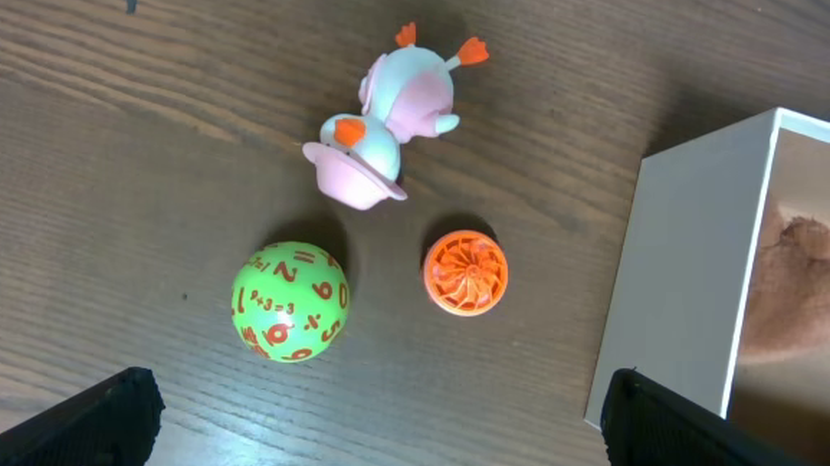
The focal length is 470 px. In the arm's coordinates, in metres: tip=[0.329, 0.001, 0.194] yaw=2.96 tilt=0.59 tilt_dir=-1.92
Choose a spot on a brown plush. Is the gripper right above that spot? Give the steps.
Brown plush: pixel (787, 317)
Going straight down, the gripper lands at: (339, 329)
Gap right in the picture ≈ 0.276 m
Gap up in the picture ≈ 0.005 m
Picture right, in the arm's axes = (cos(yaw), sin(yaw)) = (cos(2.96), sin(2.96)) = (-0.984, 0.181)
Picture up, in the arm's axes = (-sin(yaw), cos(yaw)) = (-0.181, -0.984)
Move = gap right * picture right + gap up * picture up = 0.276 * (-0.984, 0.181) + 0.005 * (-0.181, -0.984) = (-0.272, 0.045) m
Goal = tip + move = (0.329, 0.001) + (-0.272, 0.045) = (0.057, 0.046) m
Distance to move = sqrt((-0.272)^2 + 0.045^2) = 0.276 m
Lined up (within 0.02 m)? 0.276 >= 0.02, so no
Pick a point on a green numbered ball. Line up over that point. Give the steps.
Green numbered ball: pixel (291, 292)
Going straight down, the gripper lands at: (339, 329)
Gap right in the picture ≈ -0.025 m
Gap up in the picture ≈ 0.019 m
Picture right, in the arm's axes = (cos(yaw), sin(yaw)) = (cos(2.96), sin(2.96)) = (-0.984, 0.181)
Picture up, in the arm's axes = (-sin(yaw), cos(yaw)) = (-0.181, -0.984)
Move = gap right * picture right + gap up * picture up = -0.025 * (-0.984, 0.181) + 0.019 * (-0.181, -0.984) = (0.021, -0.023) m
Goal = tip + move = (0.329, 0.001) + (0.021, -0.023) = (0.350, -0.022) m
Distance to move = sqrt(0.021^2 + (-0.023)^2) = 0.031 m
Lined up before the move (within 0.02 m)? 0.031 >= 0.02, so no
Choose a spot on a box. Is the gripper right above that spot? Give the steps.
Box: pixel (672, 335)
Going straight down, the gripper lands at: (339, 329)
Gap right in the picture ≈ 0.177 m
Gap up in the picture ≈ -0.003 m
Picture right, in the arm's axes = (cos(yaw), sin(yaw)) = (cos(2.96), sin(2.96)) = (-0.984, 0.181)
Picture up, in the arm's axes = (-sin(yaw), cos(yaw)) = (-0.181, -0.984)
Move = gap right * picture right + gap up * picture up = 0.177 * (-0.984, 0.181) + (-0.003) * (-0.181, -0.984) = (-0.174, 0.035) m
Goal = tip + move = (0.329, 0.001) + (-0.174, 0.035) = (0.155, 0.036) m
Distance to move = sqrt((-0.174)^2 + 0.035^2) = 0.177 m
Lined up (within 0.02 m)? 0.177 >= 0.02, so no
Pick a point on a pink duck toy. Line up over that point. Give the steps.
Pink duck toy: pixel (406, 85)
Going straight down, the gripper lands at: (339, 329)
Gap right in the picture ≈ 0.036 m
Gap up in the picture ≈ 0.137 m
Picture right, in the arm's axes = (cos(yaw), sin(yaw)) = (cos(2.96), sin(2.96)) = (-0.984, 0.181)
Picture up, in the arm's axes = (-sin(yaw), cos(yaw)) = (-0.181, -0.984)
Move = gap right * picture right + gap up * picture up = 0.036 * (-0.984, 0.181) + 0.137 * (-0.181, -0.984) = (-0.060, -0.128) m
Goal = tip + move = (0.329, 0.001) + (-0.060, -0.128) = (0.269, -0.127) m
Distance to move = sqrt((-0.060)^2 + (-0.128)^2) = 0.141 m
Lined up before the move (within 0.02 m)? 0.141 >= 0.02, so no
